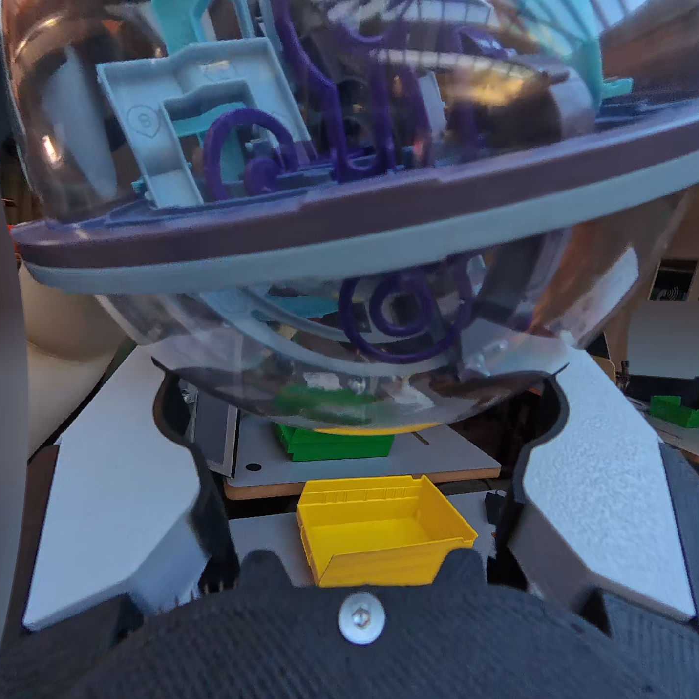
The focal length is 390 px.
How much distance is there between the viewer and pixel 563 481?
0.231 ft

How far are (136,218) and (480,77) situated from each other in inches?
2.31

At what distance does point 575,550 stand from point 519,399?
286.8cm

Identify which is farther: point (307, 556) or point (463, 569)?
point (307, 556)

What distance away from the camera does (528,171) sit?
0.05 metres

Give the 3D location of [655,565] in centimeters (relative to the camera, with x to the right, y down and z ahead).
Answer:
(4.6, 3.3, 5.8)

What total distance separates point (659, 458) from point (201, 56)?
10.9cm

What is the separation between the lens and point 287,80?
6.3cm

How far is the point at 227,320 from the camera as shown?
74 millimetres

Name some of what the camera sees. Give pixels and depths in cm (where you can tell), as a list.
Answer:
- yellow bin [381,529]: 86.3 cm
- green bin [336,443]
- maze ball [356,129]: 6.2 cm

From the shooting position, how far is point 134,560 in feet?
0.20

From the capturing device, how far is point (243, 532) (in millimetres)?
800

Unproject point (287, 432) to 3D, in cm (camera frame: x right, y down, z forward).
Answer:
(-14.8, 20.4, 98.9)

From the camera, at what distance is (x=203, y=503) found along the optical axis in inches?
2.80

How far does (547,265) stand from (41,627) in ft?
0.31

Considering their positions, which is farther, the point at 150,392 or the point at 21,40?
the point at 150,392

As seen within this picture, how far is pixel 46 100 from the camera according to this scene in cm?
7.1

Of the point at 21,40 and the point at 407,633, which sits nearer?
the point at 407,633
